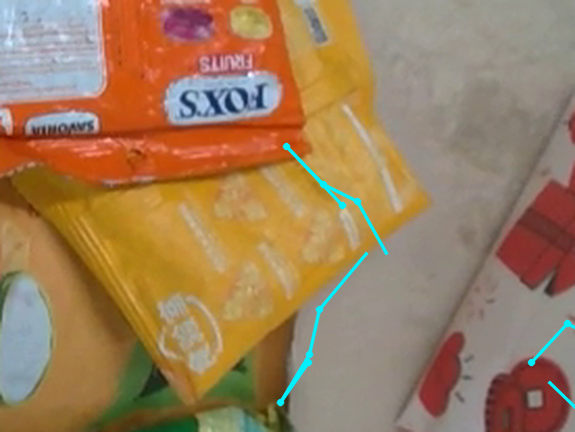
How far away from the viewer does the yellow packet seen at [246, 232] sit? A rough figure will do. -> Approx. 0.27 metres.
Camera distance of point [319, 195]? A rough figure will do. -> Approx. 0.29 metres.
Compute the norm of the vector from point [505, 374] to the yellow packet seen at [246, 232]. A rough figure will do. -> Approx. 0.15 metres.
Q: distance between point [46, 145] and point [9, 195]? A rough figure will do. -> Approx. 0.02 metres.
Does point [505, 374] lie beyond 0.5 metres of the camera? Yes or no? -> No.
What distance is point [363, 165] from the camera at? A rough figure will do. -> Approx. 0.30 metres.
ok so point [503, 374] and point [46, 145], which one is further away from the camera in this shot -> Point [503, 374].
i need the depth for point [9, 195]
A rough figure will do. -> Approx. 0.25 metres.
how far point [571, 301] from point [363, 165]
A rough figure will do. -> Approx. 0.12 metres.
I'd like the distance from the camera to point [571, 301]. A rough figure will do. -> Approx. 0.35 metres.
